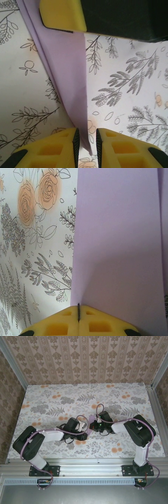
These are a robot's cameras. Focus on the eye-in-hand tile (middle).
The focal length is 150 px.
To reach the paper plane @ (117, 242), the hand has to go right.
